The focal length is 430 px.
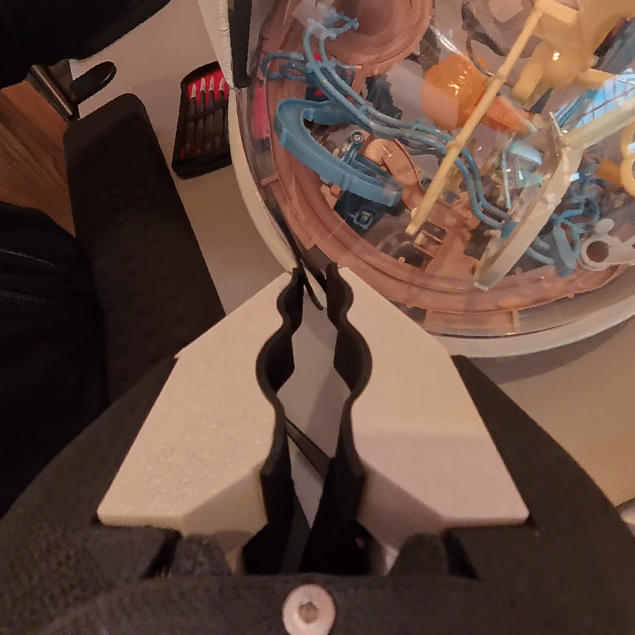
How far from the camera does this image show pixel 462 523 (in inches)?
2.49

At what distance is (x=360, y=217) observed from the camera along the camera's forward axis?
0.14 m

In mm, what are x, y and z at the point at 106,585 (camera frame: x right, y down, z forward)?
(-27, 34, 55)

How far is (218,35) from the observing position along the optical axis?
133 millimetres

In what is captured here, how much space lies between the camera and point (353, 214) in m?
0.15

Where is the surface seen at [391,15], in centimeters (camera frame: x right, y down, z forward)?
(2.2, -8.8, 12.6)

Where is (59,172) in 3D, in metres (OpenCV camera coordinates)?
(-0.477, -0.268, 0.796)

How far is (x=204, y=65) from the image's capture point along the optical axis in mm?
497

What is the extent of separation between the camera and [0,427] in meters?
0.22

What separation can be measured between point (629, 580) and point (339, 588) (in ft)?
0.13

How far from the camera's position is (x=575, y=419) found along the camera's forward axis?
206mm

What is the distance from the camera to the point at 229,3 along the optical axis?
0.12 meters

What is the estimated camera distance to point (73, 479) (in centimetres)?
6.8
